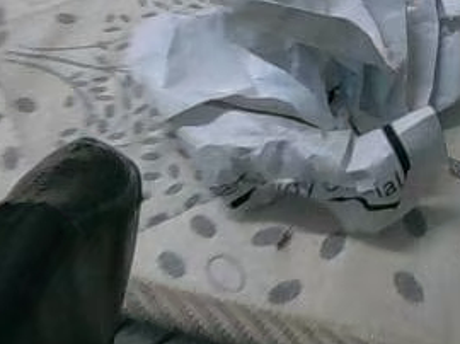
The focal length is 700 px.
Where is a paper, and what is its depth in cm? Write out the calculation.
Pixel: (307, 89)
Endpoints: (221, 5), (440, 167)
Apparent span = √((440 − 221)² + (167 − 5)²) = 272 px
Real span ≈ 6.3 cm
Distance from the camera = focal length × real span / apparent span = 700 × 6.3 / 272 = 16.2 cm
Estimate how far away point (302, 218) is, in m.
0.170
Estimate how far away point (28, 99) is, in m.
0.205
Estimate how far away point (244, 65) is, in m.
0.164
